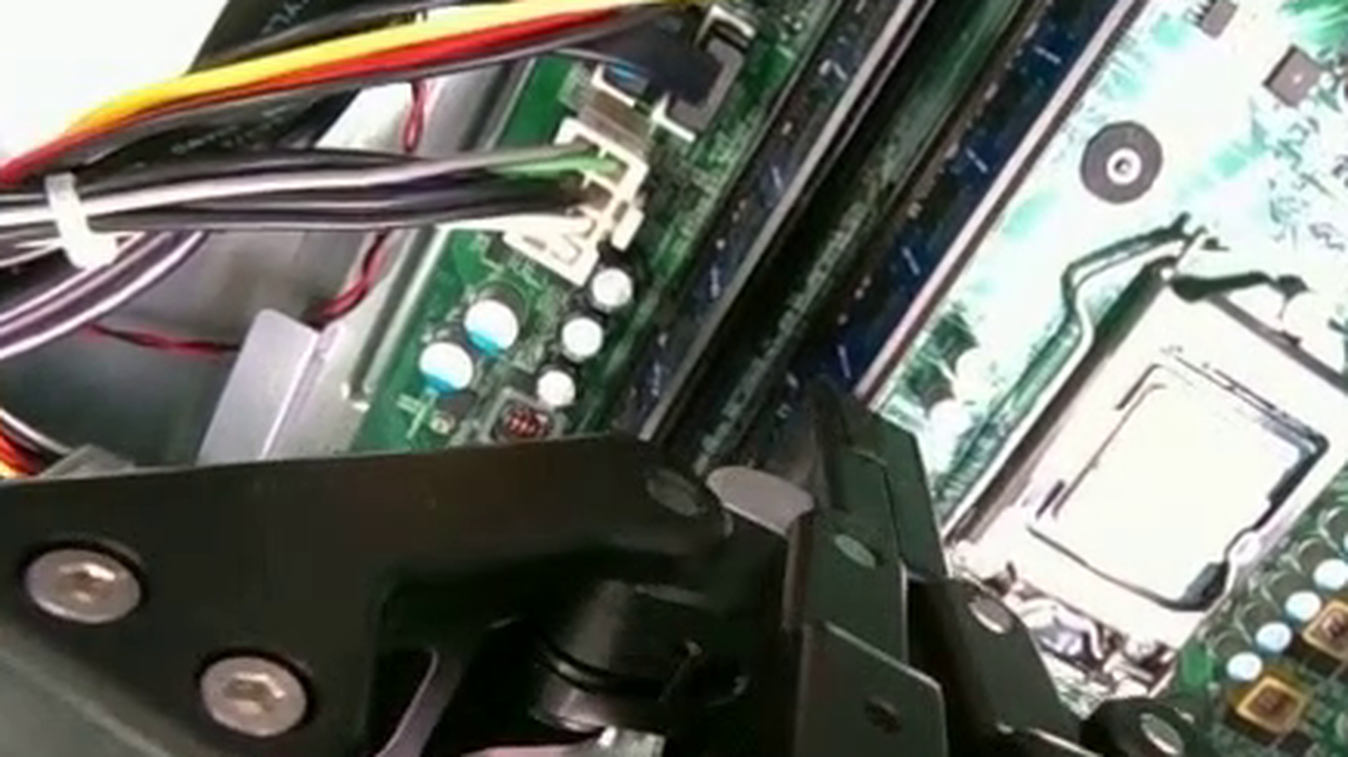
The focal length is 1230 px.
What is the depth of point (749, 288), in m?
0.18
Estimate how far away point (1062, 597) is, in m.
0.21
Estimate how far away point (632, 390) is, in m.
0.18
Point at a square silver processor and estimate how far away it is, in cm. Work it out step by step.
Pixel: (1207, 431)
Edge pixels: (1066, 605), (1276, 338)
Apparent size = sqrt((1276 - 1066)^2 + (605 - 338)^2) = 340 px
True size ≈ 5.4 cm
Depth = focal length * true size / apparent size = 1230 * 5.4 / 340 = 19.5 cm
